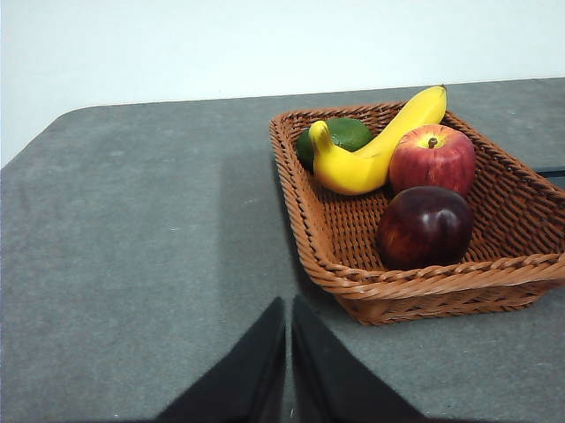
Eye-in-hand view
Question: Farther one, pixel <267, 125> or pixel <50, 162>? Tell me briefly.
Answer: Pixel <267, 125>, by depth.

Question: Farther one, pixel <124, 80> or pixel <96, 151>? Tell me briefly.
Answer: Pixel <124, 80>, by depth.

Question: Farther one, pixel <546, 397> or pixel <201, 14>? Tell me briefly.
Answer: Pixel <201, 14>, by depth.

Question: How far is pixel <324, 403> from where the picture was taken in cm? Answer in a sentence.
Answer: The camera is 7.1cm from pixel <324, 403>.

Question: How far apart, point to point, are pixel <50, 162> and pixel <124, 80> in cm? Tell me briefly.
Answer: approx 22.3cm

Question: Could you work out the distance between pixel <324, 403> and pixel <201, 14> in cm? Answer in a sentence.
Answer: My estimate is 65.6cm.

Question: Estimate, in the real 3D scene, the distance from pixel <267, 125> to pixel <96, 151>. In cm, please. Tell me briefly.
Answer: About 23.2cm apart.

